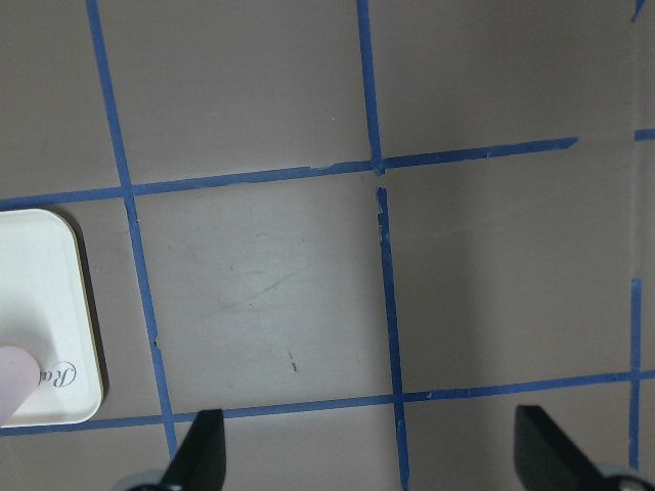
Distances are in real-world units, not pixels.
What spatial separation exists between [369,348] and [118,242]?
27.0 cm

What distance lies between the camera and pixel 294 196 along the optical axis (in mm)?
453

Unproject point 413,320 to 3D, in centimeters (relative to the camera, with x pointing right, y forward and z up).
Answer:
(8.3, 47.4, -7.3)

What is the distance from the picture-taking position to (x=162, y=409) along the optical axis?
49.7 cm

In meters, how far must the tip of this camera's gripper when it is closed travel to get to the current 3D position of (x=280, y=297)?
0.318

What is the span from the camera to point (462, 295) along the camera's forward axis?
0.468 metres

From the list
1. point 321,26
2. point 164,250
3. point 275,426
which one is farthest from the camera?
point 275,426

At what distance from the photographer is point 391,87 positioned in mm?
432

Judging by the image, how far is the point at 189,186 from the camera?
45.3cm

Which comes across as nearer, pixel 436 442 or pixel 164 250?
pixel 164 250

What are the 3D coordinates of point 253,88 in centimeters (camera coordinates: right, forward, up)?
(-7.1, 43.4, 14.6)

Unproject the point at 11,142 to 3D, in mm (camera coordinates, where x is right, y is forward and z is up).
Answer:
(-301, 447, 99)

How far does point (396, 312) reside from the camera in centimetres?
47.3

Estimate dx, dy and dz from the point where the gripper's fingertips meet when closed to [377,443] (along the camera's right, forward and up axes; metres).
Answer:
(0.037, 0.340, -0.149)

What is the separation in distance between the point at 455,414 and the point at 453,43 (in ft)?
1.191

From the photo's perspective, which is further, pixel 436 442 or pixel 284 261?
pixel 436 442

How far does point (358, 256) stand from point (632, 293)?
0.271 m

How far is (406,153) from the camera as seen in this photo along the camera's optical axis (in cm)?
44.3

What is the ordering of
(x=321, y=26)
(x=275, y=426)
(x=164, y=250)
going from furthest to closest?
1. (x=275, y=426)
2. (x=164, y=250)
3. (x=321, y=26)

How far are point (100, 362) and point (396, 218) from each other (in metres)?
0.335

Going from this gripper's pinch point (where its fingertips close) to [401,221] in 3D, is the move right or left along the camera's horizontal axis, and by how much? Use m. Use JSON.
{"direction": "right", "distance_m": 0.056}

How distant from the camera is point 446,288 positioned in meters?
0.467

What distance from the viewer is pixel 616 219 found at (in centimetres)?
45.1

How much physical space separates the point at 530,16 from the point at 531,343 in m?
0.307

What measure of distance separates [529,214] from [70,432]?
52.2 cm

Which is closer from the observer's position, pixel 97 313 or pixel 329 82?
pixel 329 82

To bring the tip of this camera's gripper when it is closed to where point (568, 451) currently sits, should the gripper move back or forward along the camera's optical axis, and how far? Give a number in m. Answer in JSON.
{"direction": "back", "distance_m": 0.043}
